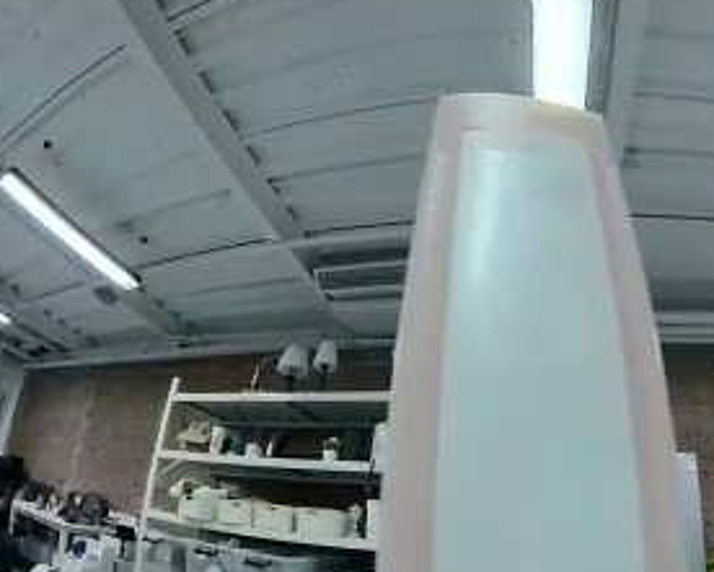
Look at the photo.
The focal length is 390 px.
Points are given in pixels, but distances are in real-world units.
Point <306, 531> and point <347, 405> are 83 centimeters apart.
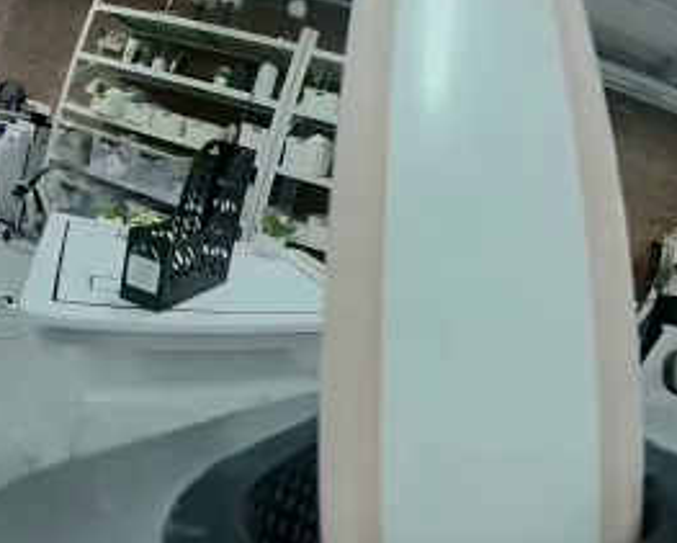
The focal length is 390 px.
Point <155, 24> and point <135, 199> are 146 centimeters apart.
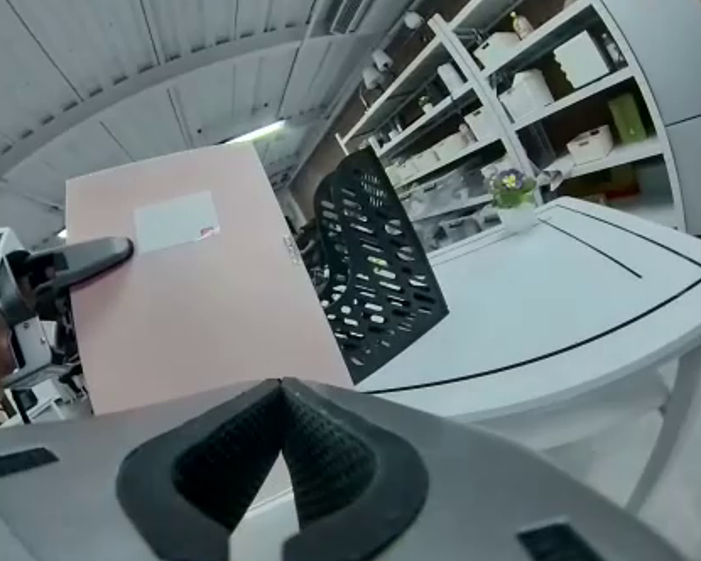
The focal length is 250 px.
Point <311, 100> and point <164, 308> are 470 centimeters apart.
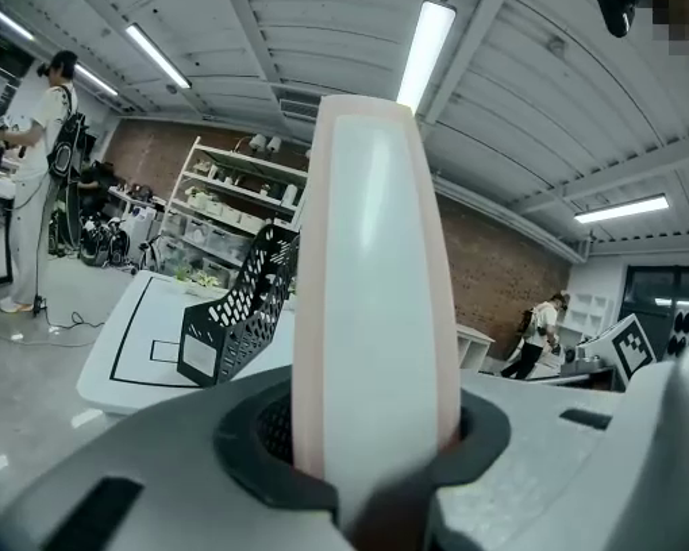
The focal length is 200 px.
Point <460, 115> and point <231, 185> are 290 centimeters apart.
